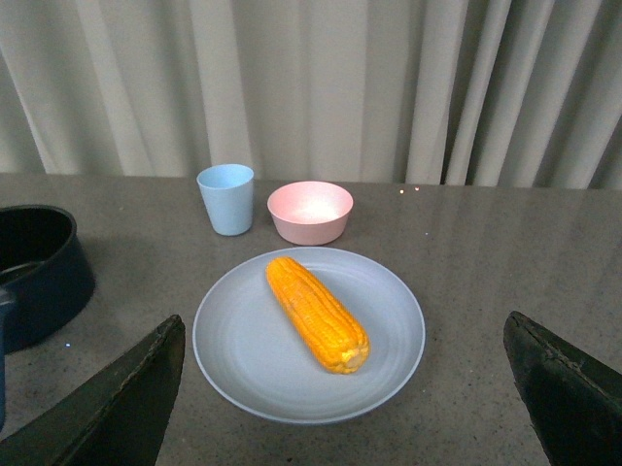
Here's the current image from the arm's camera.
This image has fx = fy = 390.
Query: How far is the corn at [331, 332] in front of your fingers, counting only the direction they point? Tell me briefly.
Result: 17.7 cm ahead.
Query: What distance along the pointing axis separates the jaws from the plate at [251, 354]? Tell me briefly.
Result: About 19.3 cm, forward only.
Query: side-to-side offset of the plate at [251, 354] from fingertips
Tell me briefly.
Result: Best guess: 6.7 cm to the left.
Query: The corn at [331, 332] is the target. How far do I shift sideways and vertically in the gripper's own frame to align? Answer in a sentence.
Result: It's 1.0 cm to the right and 17.3 cm down.
